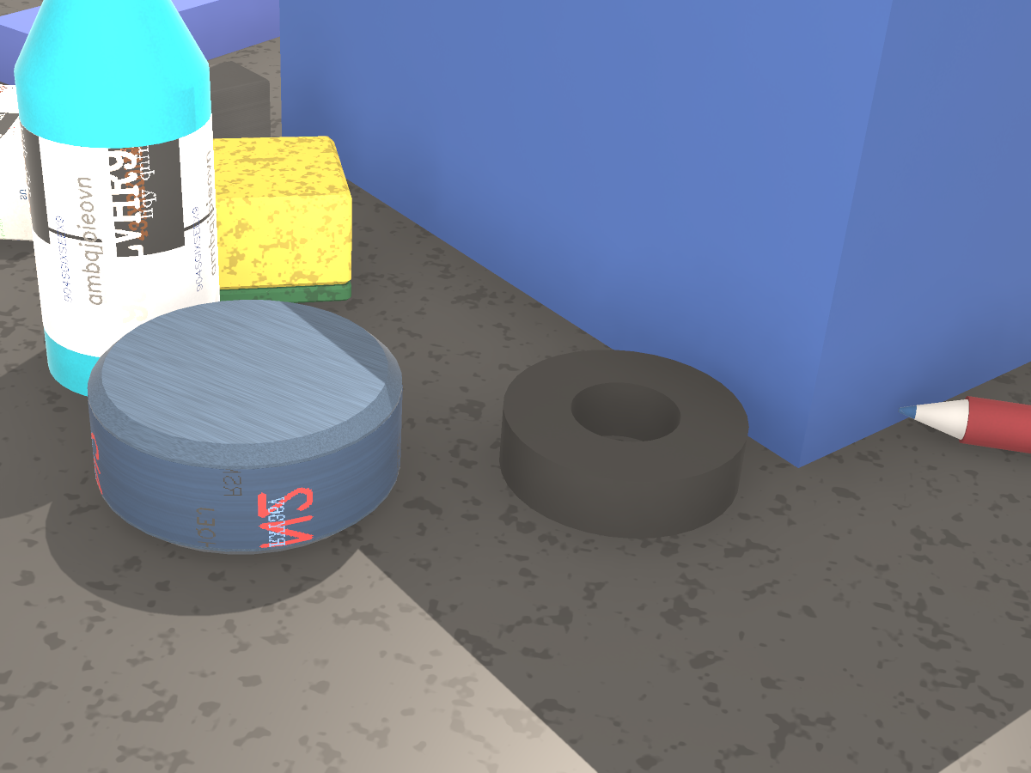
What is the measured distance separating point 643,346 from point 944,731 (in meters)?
0.17

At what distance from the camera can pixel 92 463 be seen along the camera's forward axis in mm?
415

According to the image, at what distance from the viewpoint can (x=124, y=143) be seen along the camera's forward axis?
0.40 metres

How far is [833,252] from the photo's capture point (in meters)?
0.40

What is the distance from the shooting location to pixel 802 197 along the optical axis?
0.41m

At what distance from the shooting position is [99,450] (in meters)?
0.39

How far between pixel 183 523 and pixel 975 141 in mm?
245

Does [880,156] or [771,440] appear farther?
[771,440]

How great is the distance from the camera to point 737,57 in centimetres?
41.0

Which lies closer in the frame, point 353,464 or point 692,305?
point 353,464

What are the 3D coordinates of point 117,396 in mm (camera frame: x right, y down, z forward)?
(-104, 3, 381)

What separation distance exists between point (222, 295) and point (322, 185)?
50 millimetres

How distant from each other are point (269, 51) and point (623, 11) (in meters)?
0.33

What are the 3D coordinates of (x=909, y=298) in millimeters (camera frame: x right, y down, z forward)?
(117, -26, 433)

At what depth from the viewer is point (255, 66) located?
2.315 feet

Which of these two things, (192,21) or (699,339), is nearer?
(699,339)

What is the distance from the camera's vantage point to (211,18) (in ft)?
2.30

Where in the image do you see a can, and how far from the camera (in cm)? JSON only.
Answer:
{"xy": [246, 425], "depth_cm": 37.3}
